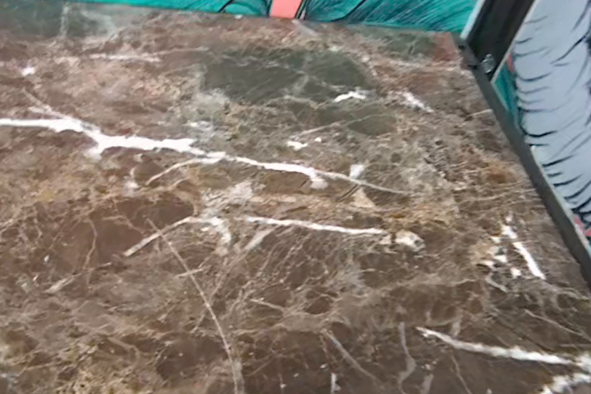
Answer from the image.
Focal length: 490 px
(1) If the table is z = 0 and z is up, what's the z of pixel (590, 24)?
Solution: ~47mm
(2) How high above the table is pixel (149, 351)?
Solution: ~0mm
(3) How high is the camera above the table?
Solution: ~211mm
